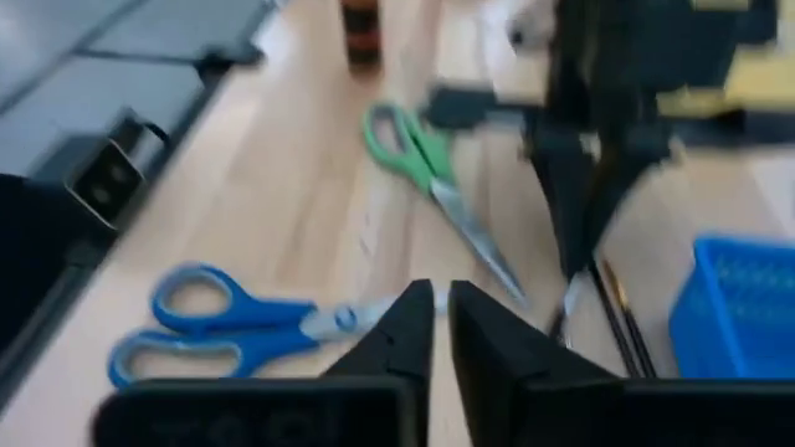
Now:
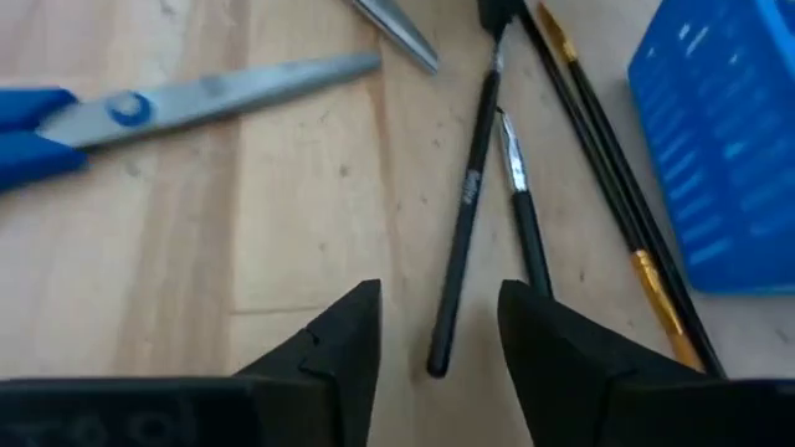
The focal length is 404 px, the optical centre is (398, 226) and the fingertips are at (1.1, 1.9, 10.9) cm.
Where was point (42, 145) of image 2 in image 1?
[301, 337]
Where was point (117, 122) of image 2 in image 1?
[338, 327]
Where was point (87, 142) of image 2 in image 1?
[321, 337]
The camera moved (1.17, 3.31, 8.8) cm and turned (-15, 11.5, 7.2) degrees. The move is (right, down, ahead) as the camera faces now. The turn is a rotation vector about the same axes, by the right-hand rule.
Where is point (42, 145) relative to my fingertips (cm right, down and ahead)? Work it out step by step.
Match in image 1: (301, 337)
Lens distortion: small
With the camera's turn undone = (301, 337) rotated by (15, -11.5, -7.2) degrees = (224, 249)
Disparity in x = 224 - 42 = 182 px
Pixels from centre = 224 - 398 = -174 px
Depth = (focal length · move right - pixels from centre · move ahead) / disparity = (404 · 1.17 - (-174) · 8.8) / 182 = (472.68 - (-1531.2)) / 182 = 2003.88 / 182 = 11.0 cm
Right of the camera = (x - centre x) · depth / focal length = (42 - 398) · 11.0 / 404 = -9.7 cm
Down from the camera = (y - centre y) · depth / focal length = (145 - 226) · 11.0 / 404 = -2.2 cm
From the fingertips = (right, down, depth) - fingertips = (-9.7, -2.2, 11.0) - (1.1, 1.9, 10.9) = (-10.8, -4.1, 0.1) cm
If I closed now, would that point be between the fingertips? no
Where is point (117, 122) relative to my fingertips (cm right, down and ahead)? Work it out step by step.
Match in image 1: (338, 327)
Lens distortion: small
With the camera's turn undone = (338, 327) rotated by (15, -11.5, -7.2) degrees = (262, 233)
Disparity in x = 262 - 117 = 145 px
Pixels from centre = 262 - 398 = -136 px
Depth = (focal length · move right - pixels from centre · move ahead) / disparity = (404 · 1.17 - (-136) · 8.8) / 145 = (472.68 - (-1196.8)) / 145 = 1669.48 / 145 = 11.5 cm
Right of the camera = (x - centre x) · depth / focal length = (117 - 398) · 11.5 / 404 = -8.0 cm
Down from the camera = (y - centre y) · depth / focal length = (122 - 226) · 11.5 / 404 = -3.0 cm
From the fingertips = (right, down, depth) - fingertips = (-8.0, -3.0, 11.5) - (1.1, 1.9, 10.9) = (-9.1, -4.9, 0.6) cm
If I closed now, would that point be between the fingertips? no
